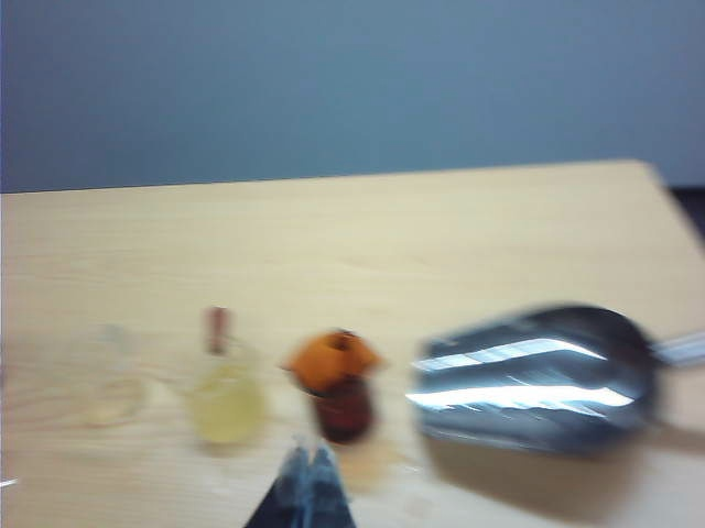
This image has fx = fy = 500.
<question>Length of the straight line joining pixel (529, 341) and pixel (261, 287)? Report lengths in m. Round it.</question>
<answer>0.28 m.</answer>
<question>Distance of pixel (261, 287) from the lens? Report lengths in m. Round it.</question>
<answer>0.53 m.</answer>
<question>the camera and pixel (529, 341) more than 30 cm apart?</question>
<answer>Yes.</answer>
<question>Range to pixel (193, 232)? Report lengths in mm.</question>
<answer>635 mm.</answer>
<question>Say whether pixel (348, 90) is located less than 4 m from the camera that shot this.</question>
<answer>Yes.</answer>
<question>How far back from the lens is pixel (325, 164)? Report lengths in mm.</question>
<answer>1882 mm.</answer>
